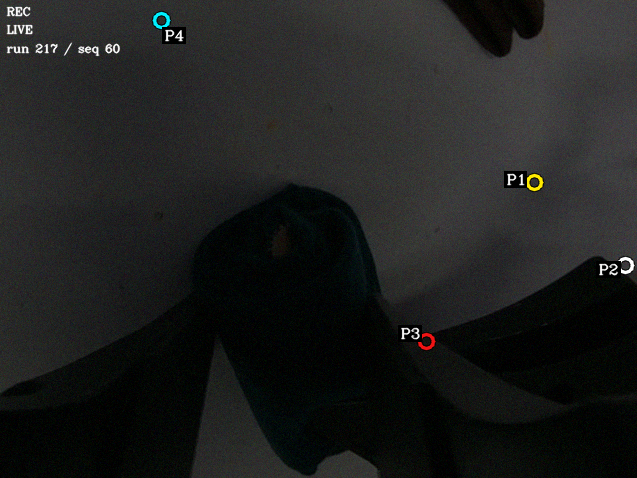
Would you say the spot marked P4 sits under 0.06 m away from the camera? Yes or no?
no
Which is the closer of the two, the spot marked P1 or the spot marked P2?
the spot marked P1
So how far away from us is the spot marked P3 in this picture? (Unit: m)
0.103 m
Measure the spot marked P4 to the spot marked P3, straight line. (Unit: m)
0.100 m
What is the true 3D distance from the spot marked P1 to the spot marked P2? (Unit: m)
0.165 m
